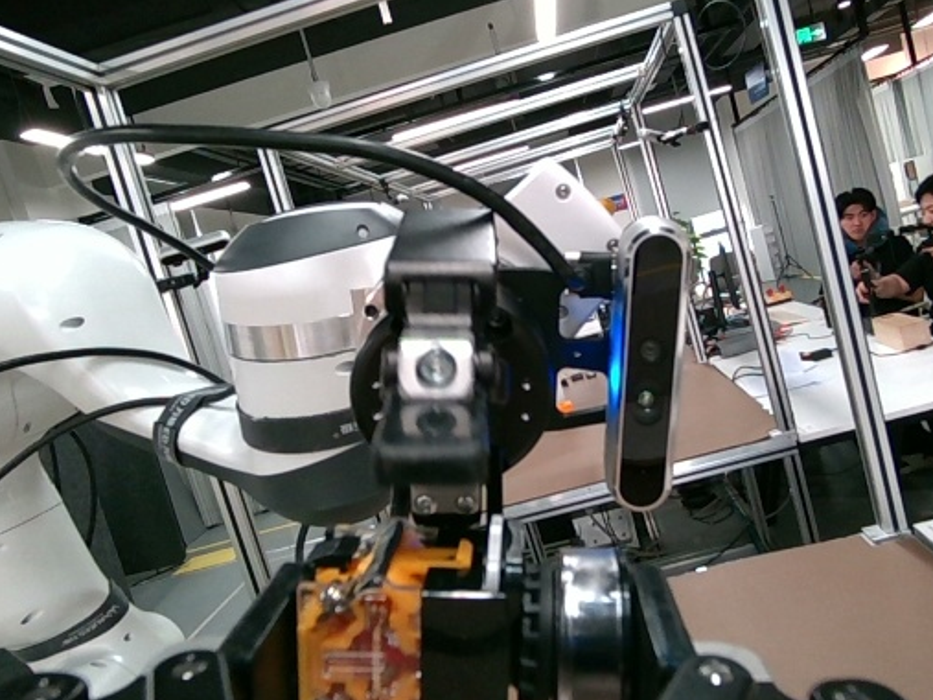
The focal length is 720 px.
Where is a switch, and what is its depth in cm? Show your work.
Pixel: (381, 640)
Edge pixels: (297, 612), (420, 651)
Span in pixels = √((420 − 297)² + (651 − 612)²) = 129 px
Actual span ≈ 2.4 cm
Depth = focal length × actual span ÷ span in pixels = 720 × 2.4 ÷ 129 = 13.4 cm
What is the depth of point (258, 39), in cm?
118.7
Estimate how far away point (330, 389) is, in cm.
30.4
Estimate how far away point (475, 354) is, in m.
0.151
